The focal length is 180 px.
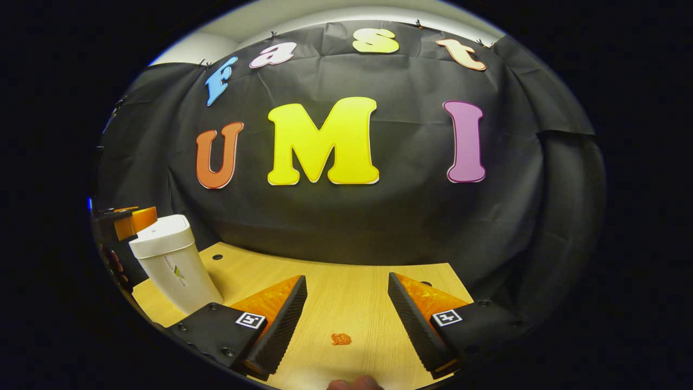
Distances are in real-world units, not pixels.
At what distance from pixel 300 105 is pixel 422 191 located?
0.49 metres

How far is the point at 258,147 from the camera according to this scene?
1.693 ft

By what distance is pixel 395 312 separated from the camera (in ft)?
1.16

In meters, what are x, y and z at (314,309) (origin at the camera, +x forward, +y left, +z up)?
(0.375, 0.090, -0.331)

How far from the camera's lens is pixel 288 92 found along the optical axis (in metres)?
0.47

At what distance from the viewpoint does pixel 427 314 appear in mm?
71

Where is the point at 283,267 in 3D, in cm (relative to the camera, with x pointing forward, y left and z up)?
(57.5, 23.8, -28.4)

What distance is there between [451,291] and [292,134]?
74.2 centimetres

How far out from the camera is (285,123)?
0.48m

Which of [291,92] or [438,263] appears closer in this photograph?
[291,92]

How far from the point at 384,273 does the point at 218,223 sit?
0.74 meters

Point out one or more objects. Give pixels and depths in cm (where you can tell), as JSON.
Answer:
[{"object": "small orange crumpled paper", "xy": [341, 339]}, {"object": "bin", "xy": [173, 260]}, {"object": "wooden table", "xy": [335, 292], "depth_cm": 45.4}]

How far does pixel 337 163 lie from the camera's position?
1.591 ft

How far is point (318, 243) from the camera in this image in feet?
1.91

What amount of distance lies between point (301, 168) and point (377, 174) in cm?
22.5

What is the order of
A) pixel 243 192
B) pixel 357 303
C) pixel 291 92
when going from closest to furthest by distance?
pixel 357 303 → pixel 291 92 → pixel 243 192

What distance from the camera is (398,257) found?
570mm
